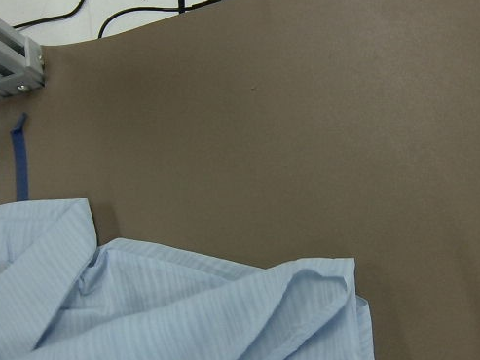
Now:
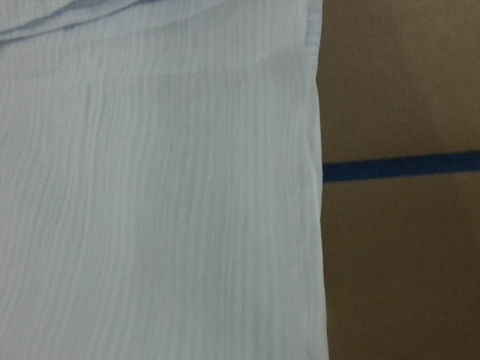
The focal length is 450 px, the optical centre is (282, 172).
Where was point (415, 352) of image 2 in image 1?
out of view
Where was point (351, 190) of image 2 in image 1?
out of view
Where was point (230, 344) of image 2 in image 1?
out of view
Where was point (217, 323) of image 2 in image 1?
out of view
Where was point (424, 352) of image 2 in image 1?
out of view
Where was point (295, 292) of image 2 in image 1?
out of view
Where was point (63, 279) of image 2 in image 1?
out of view
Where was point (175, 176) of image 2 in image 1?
out of view
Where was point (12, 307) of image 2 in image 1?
out of view
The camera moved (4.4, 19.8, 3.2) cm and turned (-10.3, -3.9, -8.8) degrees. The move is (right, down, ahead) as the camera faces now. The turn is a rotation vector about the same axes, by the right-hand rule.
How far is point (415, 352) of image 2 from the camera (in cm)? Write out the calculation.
Same point in image 1: out of view, so can't triangulate
Depth ≈ 20.7 cm
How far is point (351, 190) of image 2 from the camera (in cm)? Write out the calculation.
Same point in image 1: out of view, so can't triangulate
Depth ≈ 22.1 cm
